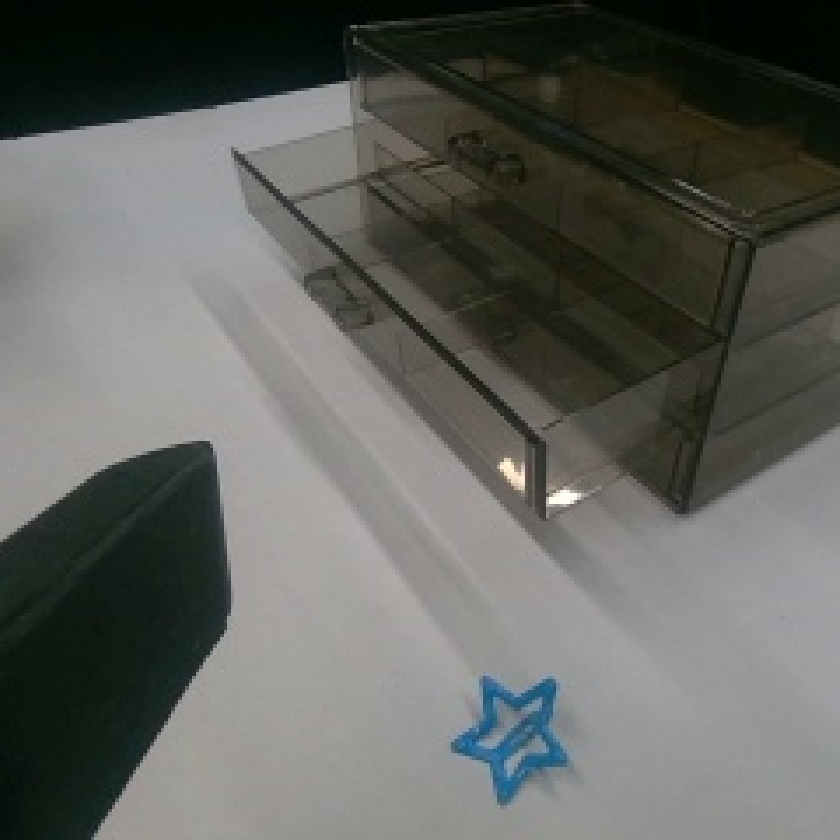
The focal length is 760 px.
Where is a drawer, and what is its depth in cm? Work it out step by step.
Position in the image: (551, 365)
Edge pixels: (414, 397), (532, 219)
Span in pixels = sqrt((532 - 414)**2 + (397 - 219)**2) = 214 px
Actual span ~ 7.9 cm
Depth = focal length * actual span / span in pixels = 760 * 7.9 / 214 = 28.1 cm
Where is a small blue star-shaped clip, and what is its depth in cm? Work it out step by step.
Position in the image: (533, 726)
Edge pixels: (453, 746), (550, 732)
Span in pixels = sqrt((550 - 453)**2 + (746 - 732)**2) = 98 px
Actual span ~ 2.5 cm
Depth = focal length * actual span / span in pixels = 760 * 2.5 / 98 = 19.4 cm
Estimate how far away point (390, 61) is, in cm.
31.5
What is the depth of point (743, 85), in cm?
31.9
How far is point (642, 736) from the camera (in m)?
0.202
